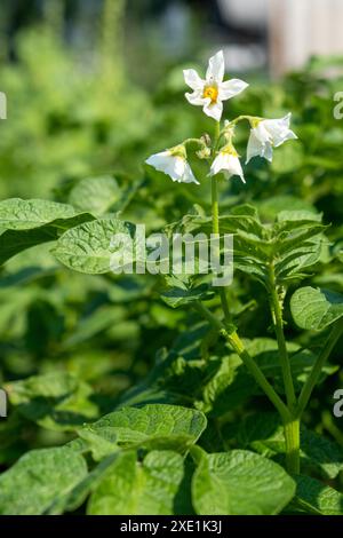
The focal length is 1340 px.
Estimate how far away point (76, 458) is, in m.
0.550
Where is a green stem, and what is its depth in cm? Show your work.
Location: (217, 222)
Edges: (217, 121), (226, 321)
Size in pixels = √((226 − 217)² + (321 − 121)²) = 200 px
Physical size ≈ 9.0 cm
Distance = focal length × physical size ÷ size in pixels = 1340 × 9.0 ÷ 200 = 60.3 cm
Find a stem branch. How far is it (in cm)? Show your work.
Location: (281, 339)
Edges: (270, 266), (292, 409)
Size in pixels = √((292 − 270)² + (409 − 266)²) = 145 px
Physical size ≈ 6.7 cm
Distance = focal length × physical size ÷ size in pixels = 1340 × 6.7 ÷ 145 = 61.9 cm
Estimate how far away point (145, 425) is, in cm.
60.5
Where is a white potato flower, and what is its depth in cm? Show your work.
Location: (213, 87)
Edges: (206, 113), (222, 50)
Size in pixels = √((222 − 206)² + (113 − 50)²) = 65 px
Physical size ≈ 3.1 cm
Distance = focal length × physical size ÷ size in pixels = 1340 × 3.1 ÷ 65 = 63.9 cm
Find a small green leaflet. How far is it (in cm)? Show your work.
Location: (152, 426)
Edges: (87, 427), (205, 426)
Size in pixels = √((205 − 87)² + (427 − 426)²) = 118 px
Physical size ≈ 5.3 cm
Distance = focal length × physical size ÷ size in pixels = 1340 × 5.3 ÷ 118 = 60.2 cm
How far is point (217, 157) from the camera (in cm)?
62.3
